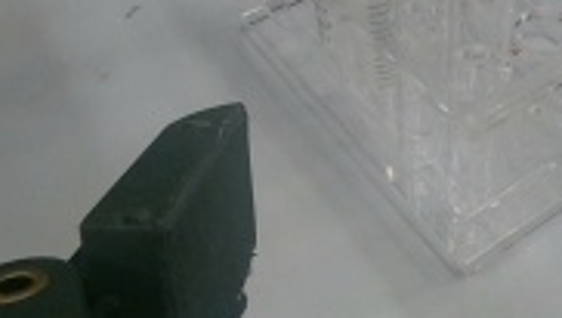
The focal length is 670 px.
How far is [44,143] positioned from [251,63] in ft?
0.278

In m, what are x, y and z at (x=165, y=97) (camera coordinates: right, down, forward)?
(-0.044, -0.025, 0.279)

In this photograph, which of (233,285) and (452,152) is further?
(452,152)

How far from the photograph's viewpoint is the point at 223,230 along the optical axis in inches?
3.53

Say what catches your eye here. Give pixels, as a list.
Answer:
- clear acrylic rack (470,78)

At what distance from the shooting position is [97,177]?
0.259 metres

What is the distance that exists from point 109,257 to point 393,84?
0.127 meters

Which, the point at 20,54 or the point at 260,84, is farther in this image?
the point at 20,54

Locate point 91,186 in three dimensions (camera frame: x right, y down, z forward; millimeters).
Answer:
(-67, 10, 257)

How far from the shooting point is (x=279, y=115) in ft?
0.860

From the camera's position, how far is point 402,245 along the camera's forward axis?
21.7 centimetres

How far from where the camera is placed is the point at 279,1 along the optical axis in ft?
0.949

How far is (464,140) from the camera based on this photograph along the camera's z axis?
6.22 inches

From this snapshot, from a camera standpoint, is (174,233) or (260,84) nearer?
(174,233)

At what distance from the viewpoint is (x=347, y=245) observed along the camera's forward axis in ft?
0.726

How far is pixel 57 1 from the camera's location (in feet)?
1.085

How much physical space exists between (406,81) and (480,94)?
0.074 ft

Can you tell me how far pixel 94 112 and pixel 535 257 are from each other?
0.584ft
